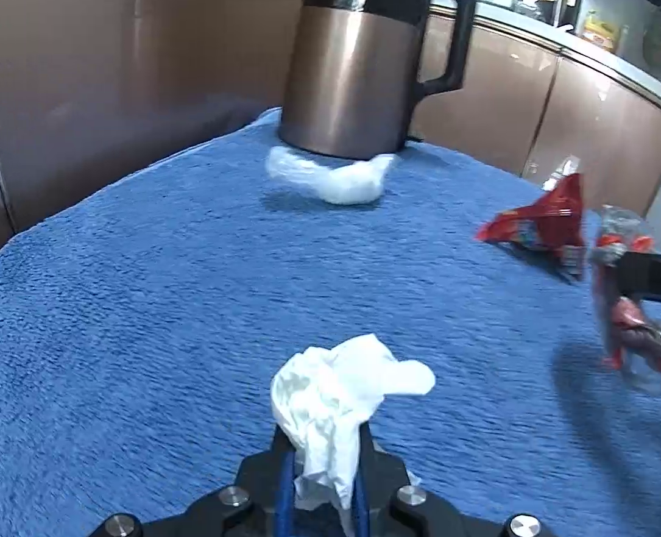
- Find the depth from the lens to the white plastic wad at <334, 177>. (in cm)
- about 27.8 cm
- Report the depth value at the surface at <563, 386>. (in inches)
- about 6.8 in
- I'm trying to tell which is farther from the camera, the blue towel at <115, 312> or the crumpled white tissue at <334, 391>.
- the blue towel
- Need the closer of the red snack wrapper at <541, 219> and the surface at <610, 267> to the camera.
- the surface at <610, 267>
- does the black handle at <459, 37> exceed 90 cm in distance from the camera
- no
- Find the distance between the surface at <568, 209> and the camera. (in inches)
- about 9.5 in
